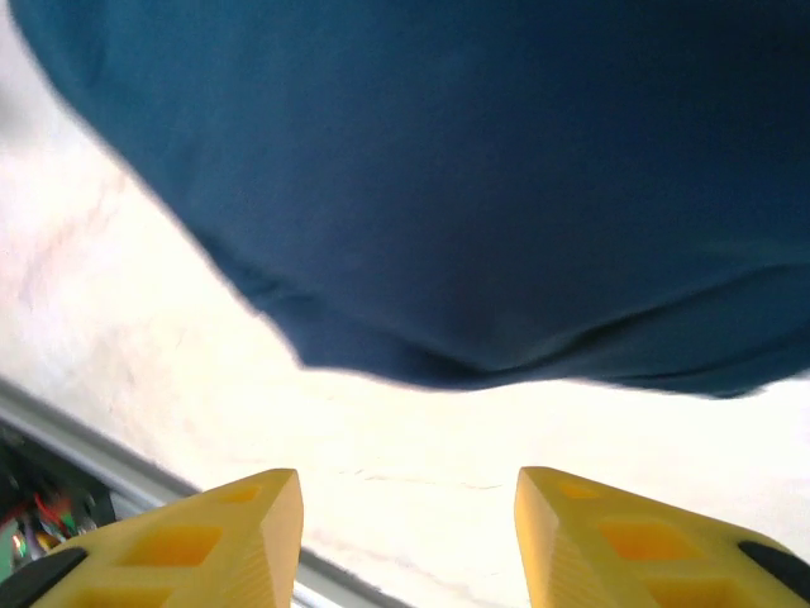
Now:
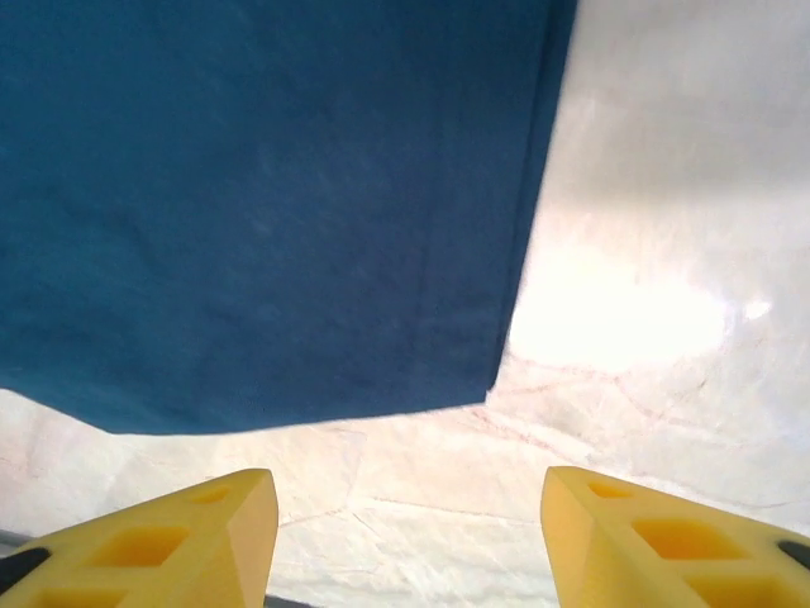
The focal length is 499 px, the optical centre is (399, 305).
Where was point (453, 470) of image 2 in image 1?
[743, 500]
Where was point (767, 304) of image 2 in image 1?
out of view
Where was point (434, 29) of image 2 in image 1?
out of view
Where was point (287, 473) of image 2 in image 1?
[432, 417]
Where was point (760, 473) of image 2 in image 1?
out of view
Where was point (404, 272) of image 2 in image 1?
out of view
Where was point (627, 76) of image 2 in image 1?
out of view
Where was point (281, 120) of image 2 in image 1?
out of view
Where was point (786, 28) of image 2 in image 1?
out of view
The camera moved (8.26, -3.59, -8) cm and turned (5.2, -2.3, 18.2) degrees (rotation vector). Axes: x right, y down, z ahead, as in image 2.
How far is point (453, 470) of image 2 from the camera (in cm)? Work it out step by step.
In image 1: (743, 500)
Lens distortion: small
Without the rotation = (743, 500) rotated by (-5.2, 2.3, -18.2) degrees = (839, 430)
Parallax in x = 839 - 453 = 386 px
Pixels from centre = 839 - 399 = 440 px
Depth = (focal length * move right - pixels from centre * move ahead) / parallax = (499 * 8.26 - 440 * (-8)) / 386 = (4121.74 - (-3520)) / 386 = 7641.74 / 386 = 19.8 cm
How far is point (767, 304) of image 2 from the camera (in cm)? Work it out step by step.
In image 1: out of view, so can't triangulate
Depth: about 13.0 cm
